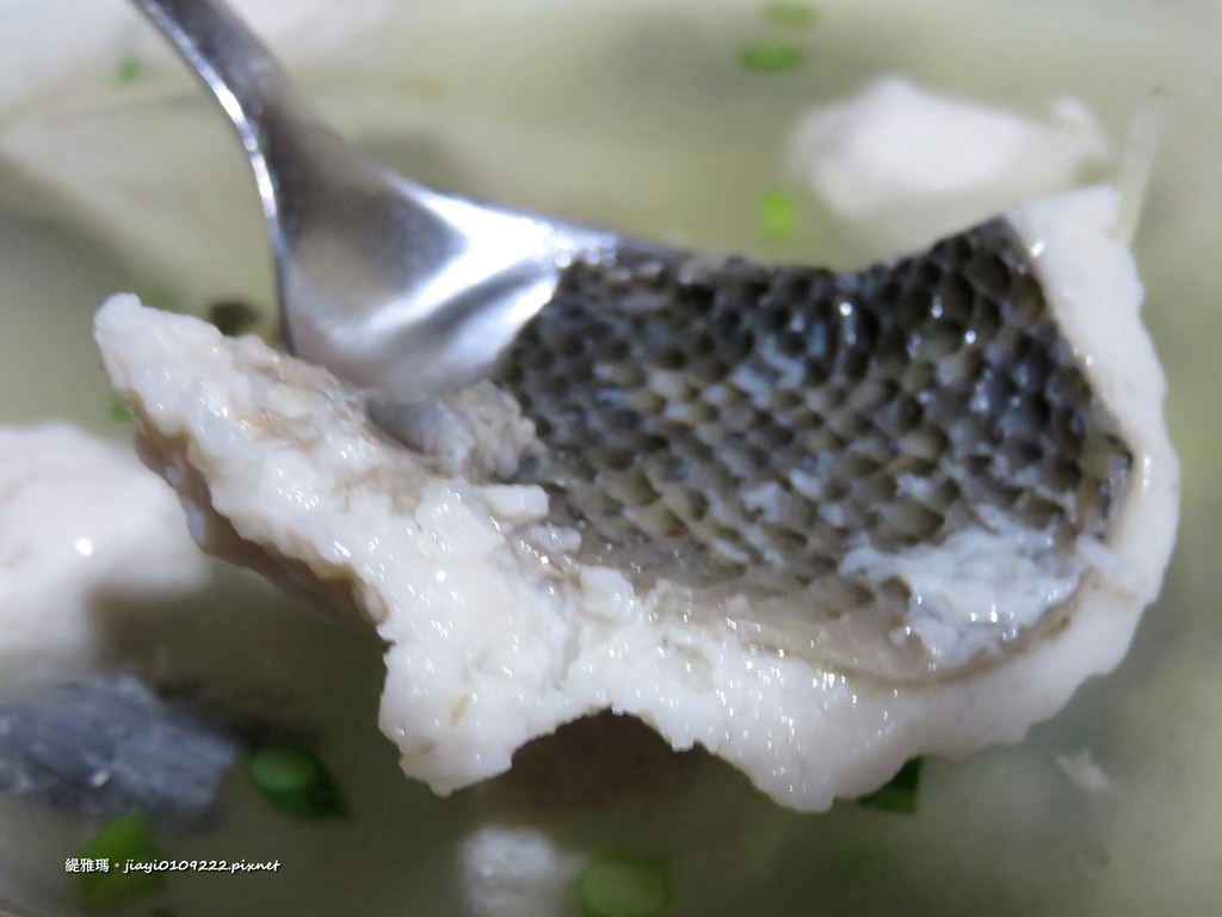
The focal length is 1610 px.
- Find the true width of the fish fillet chunk at (x=718, y=510).
- ~3.0 centimetres
- Measure the chopped green onion at (x=295, y=781) to the fish fillet chunk at (x=718, y=510), straight line.
- ~3.4 centimetres
